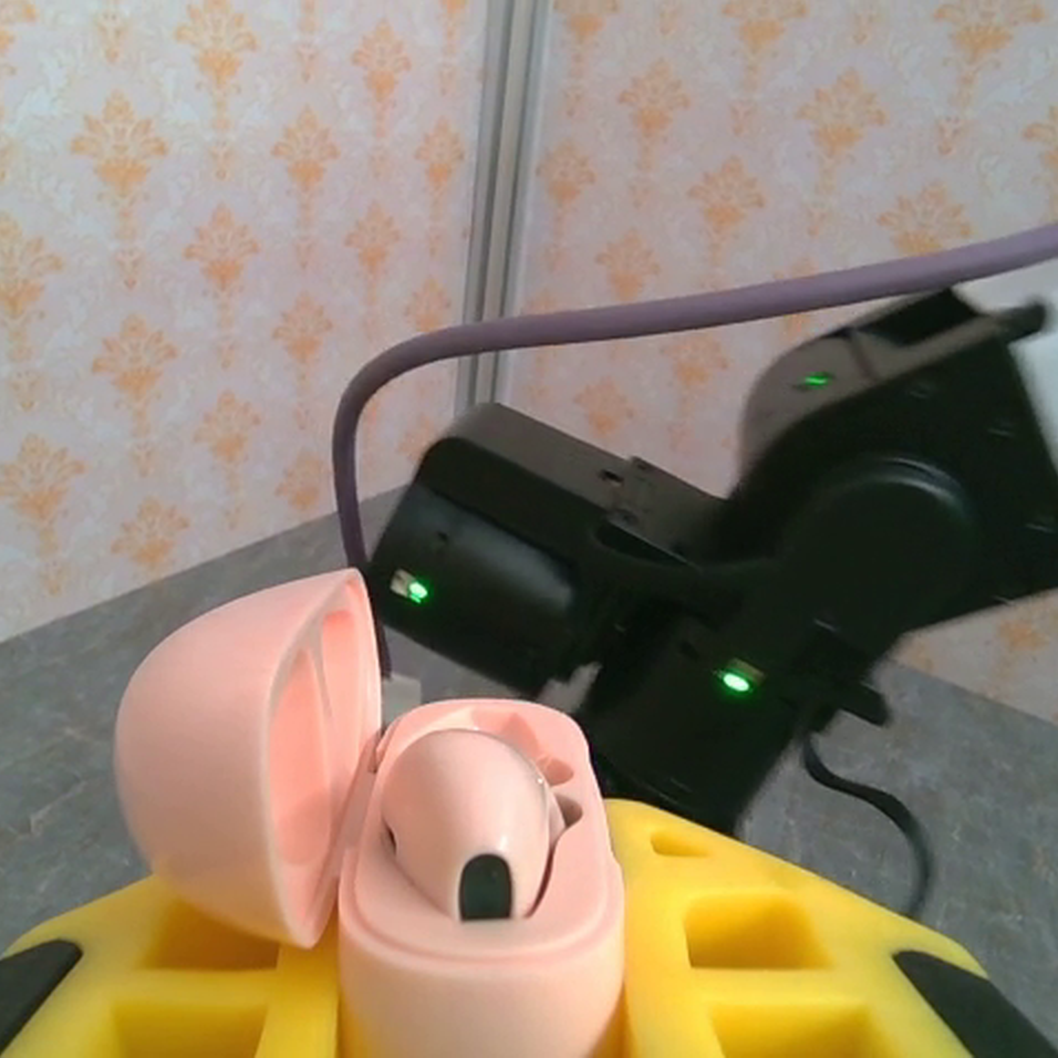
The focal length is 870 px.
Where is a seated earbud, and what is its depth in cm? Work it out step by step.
Location: (470, 808)
Edges: (381, 793), (550, 853)
Size in the image = sqrt((550 - 381)^2 + (853 - 793)^2) = 179 px
Physical size: about 1.3 cm
Distance from the camera = focal length * physical size / size in the image = 870 * 1.3 / 179 = 6.3 cm
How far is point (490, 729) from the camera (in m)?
0.085
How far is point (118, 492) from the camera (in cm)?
57.1
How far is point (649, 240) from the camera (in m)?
0.698
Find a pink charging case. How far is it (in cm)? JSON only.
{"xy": [253, 760], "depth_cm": 5.4}
